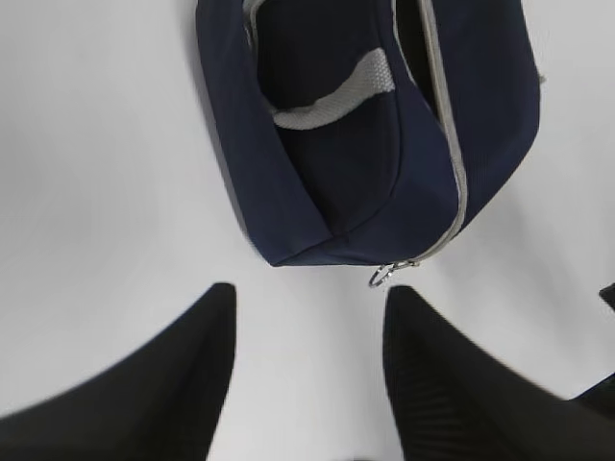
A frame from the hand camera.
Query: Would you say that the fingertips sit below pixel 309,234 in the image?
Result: yes
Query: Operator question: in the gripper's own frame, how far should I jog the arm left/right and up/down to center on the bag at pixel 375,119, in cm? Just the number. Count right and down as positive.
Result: [+3, -4]
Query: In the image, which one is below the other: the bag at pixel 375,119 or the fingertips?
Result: the fingertips
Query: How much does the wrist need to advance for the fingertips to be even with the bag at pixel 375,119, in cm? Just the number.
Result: 11
